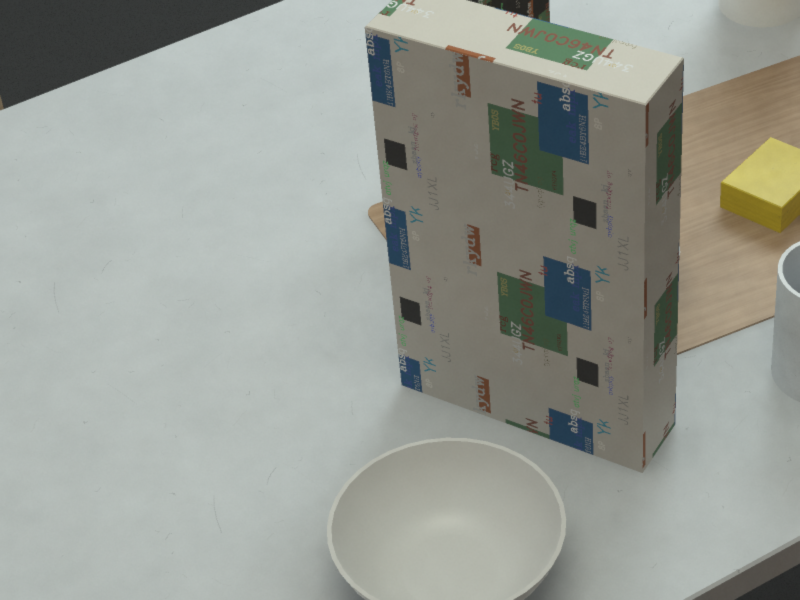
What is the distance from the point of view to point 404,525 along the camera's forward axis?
133.3 cm

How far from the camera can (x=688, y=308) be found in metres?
1.48

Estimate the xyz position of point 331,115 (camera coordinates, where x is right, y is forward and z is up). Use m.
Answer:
(-0.058, 1.699, 0.156)

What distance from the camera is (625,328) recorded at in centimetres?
128.4

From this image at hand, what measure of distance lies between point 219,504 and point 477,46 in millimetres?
375

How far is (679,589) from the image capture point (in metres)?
1.29

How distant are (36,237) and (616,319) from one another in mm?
541

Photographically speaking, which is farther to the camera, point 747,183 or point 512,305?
point 747,183

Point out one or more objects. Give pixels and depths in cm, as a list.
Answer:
- bowl (447,523): 133.7 cm

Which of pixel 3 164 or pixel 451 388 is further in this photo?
pixel 3 164

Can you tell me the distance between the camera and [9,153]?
1693 mm

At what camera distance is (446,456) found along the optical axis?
52.62 inches

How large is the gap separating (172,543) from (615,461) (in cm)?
30.6

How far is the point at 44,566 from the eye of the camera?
4.405ft

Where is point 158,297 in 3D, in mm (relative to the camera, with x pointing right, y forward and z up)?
(-186, 1540, 2)

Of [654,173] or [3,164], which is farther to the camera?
[3,164]

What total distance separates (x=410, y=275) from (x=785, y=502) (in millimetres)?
294

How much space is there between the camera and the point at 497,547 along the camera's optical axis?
1.32 metres
